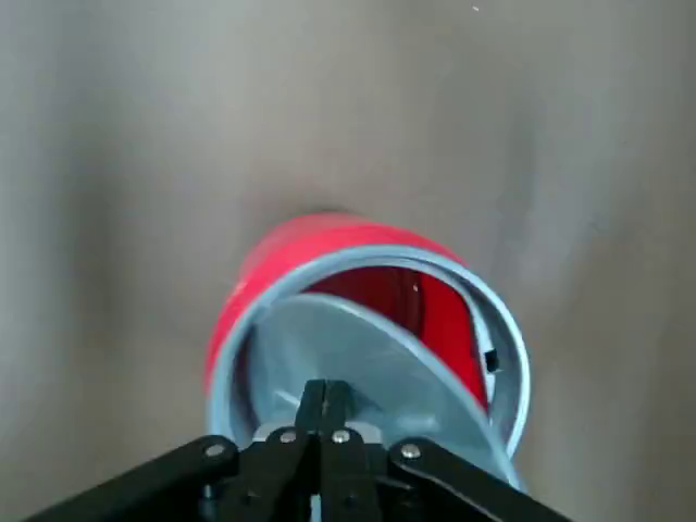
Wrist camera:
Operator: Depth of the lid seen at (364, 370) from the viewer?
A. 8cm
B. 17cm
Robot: B
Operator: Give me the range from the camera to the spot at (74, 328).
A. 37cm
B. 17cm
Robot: A
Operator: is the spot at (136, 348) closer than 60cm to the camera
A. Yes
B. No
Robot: A
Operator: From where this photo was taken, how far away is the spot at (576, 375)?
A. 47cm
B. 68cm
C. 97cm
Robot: A
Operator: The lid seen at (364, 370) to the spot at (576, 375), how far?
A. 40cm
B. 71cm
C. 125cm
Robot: A
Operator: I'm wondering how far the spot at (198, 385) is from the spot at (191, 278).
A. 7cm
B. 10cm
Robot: B
